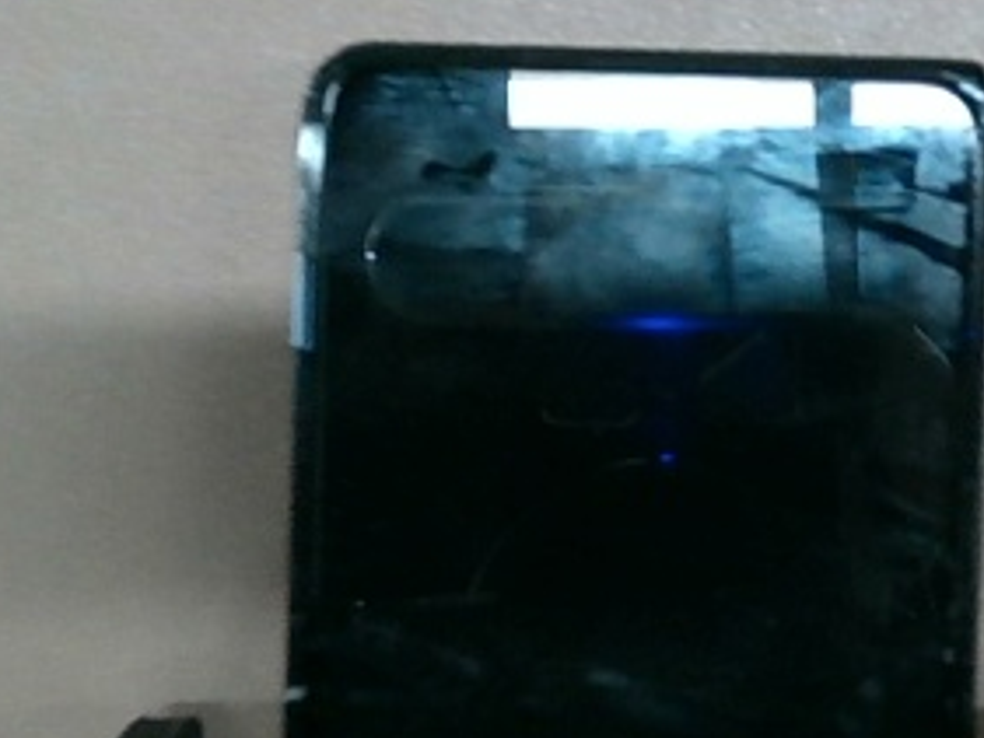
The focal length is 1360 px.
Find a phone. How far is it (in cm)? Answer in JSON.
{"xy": [639, 330], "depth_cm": 13.7}
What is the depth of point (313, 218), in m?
0.14
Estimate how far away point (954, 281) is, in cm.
13.9
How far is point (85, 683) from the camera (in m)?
0.15
